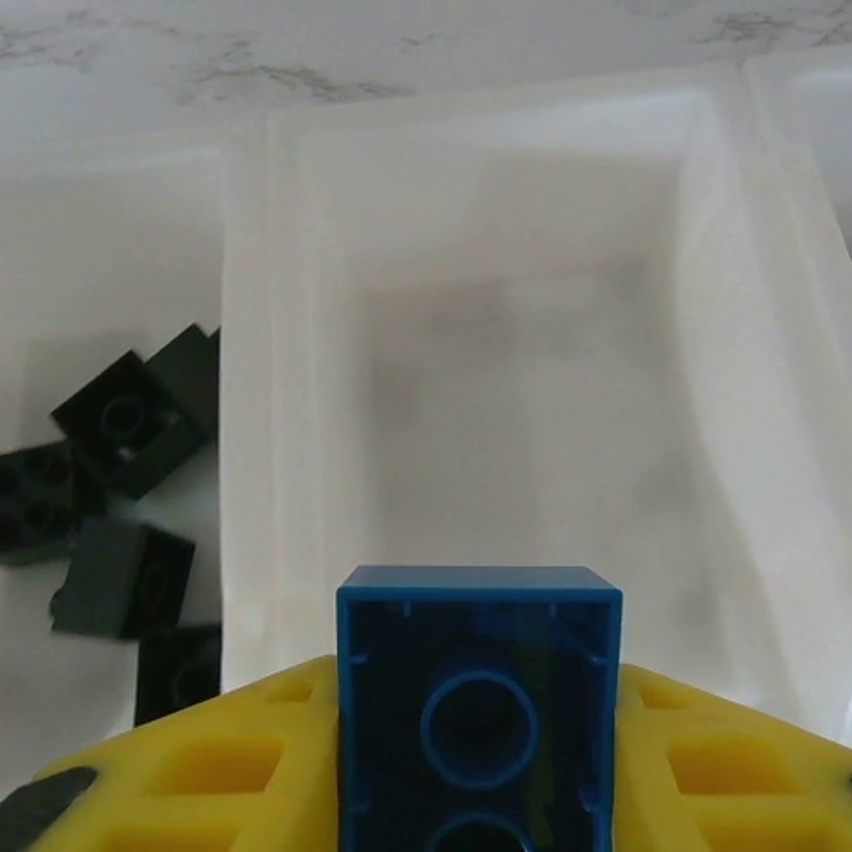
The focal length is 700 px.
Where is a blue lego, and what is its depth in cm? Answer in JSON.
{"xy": [478, 673], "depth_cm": 7.6}
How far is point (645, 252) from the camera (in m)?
0.236
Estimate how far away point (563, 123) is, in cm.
17.7
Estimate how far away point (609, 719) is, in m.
0.075
